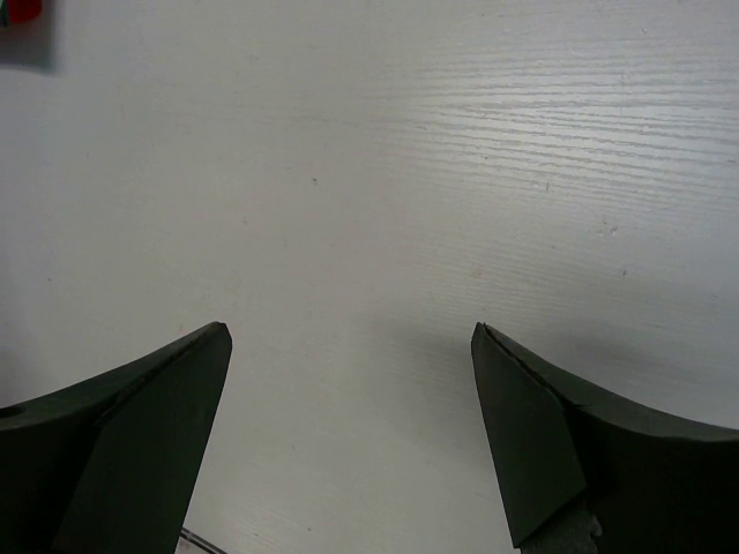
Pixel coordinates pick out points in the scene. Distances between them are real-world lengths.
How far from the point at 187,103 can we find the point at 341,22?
14.6 cm

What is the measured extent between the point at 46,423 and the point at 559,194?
242mm

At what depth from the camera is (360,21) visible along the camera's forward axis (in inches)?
11.04

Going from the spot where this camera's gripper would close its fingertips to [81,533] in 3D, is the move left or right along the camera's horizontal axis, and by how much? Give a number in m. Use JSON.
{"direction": "left", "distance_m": 0.043}

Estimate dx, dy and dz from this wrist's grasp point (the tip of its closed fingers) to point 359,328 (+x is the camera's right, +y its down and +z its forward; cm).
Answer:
(-0.1, 1.4, 16.4)

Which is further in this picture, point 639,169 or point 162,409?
point 639,169

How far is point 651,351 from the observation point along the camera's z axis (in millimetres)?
234

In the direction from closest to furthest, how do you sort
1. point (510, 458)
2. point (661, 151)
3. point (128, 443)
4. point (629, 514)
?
point (629, 514), point (128, 443), point (510, 458), point (661, 151)

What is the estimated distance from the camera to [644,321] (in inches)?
9.19

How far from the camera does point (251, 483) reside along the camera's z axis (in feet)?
1.260

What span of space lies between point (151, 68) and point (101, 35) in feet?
0.233

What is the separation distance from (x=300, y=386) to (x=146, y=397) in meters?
0.255

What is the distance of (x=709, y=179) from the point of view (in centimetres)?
21.3

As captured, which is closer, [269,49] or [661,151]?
[661,151]

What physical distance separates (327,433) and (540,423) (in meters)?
0.268

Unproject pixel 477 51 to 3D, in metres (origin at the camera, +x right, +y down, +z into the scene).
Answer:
(0.060, -0.131, 0.252)

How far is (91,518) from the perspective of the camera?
0.077 metres

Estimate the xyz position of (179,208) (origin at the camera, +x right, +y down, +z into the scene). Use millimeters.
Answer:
(-159, -63, 376)

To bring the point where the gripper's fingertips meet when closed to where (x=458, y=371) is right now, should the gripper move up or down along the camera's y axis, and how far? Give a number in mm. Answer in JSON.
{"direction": "down", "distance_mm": 38}

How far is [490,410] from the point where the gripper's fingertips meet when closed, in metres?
0.049

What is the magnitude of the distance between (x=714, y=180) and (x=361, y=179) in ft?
0.620

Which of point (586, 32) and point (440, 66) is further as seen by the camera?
point (440, 66)

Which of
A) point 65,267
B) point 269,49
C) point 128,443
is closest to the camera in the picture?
point 128,443

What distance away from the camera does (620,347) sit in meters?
0.240

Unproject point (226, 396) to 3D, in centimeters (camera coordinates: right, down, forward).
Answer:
(-12.1, 9.5, 38.2)

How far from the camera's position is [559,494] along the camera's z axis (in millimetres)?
84

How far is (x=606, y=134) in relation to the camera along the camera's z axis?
229mm
